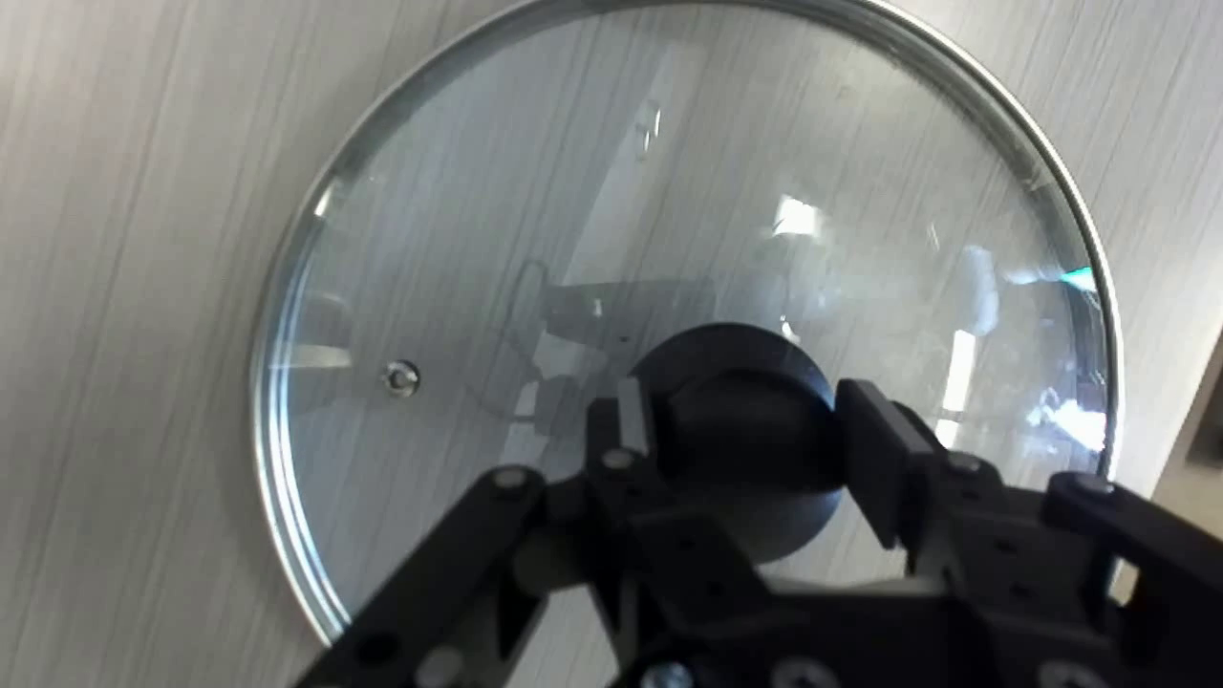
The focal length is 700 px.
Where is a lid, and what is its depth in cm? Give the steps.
Pixel: (638, 173)
Edge pixels: (255, 357), (1072, 183)
Span in the image = sqrt((1072 - 255)^2 + (357 - 183)^2) = 835 px
Physical span: about 23.9 cm
Depth = focal length * physical span / span in the image = 700 * 23.9 / 835 = 20.0 cm
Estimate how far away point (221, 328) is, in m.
0.199
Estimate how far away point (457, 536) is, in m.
0.104
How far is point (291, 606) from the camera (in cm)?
20.8
